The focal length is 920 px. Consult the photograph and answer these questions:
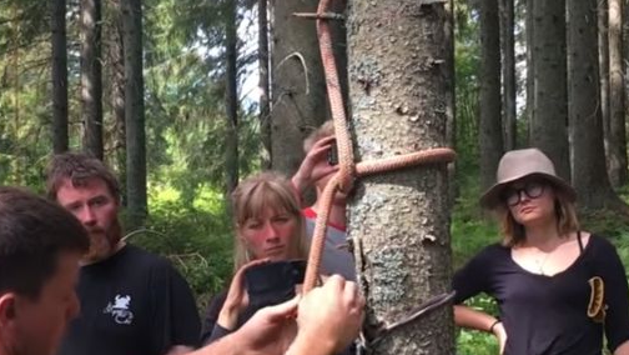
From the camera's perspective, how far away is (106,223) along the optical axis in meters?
3.23

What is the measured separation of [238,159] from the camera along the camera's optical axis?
19.5 metres

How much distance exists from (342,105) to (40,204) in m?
0.85

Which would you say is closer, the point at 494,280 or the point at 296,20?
the point at 494,280

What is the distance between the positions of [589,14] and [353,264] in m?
11.4

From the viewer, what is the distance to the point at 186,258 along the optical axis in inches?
439

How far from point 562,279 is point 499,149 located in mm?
12990

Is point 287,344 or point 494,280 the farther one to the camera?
point 494,280

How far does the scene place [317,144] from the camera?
288 cm

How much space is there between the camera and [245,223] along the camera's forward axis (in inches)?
117

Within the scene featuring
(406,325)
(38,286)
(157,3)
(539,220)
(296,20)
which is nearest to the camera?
(38,286)

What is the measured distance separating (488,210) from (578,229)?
34cm

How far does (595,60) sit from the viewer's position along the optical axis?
1301 centimetres

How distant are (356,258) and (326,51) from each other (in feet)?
1.72

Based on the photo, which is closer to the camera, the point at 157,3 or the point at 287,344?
the point at 287,344

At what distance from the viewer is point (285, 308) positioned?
7.12 ft

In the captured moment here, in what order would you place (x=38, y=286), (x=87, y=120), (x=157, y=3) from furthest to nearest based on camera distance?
(x=157, y=3) → (x=87, y=120) → (x=38, y=286)

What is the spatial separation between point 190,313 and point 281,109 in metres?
4.24

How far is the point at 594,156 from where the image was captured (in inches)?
511

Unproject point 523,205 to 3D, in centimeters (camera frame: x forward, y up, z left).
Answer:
(331, -10, -74)

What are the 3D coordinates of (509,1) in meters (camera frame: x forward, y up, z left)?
(22.72, 4.19, -4.69)

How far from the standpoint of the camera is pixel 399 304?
228cm

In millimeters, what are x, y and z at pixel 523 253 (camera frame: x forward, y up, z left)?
(3374, -278, -761)
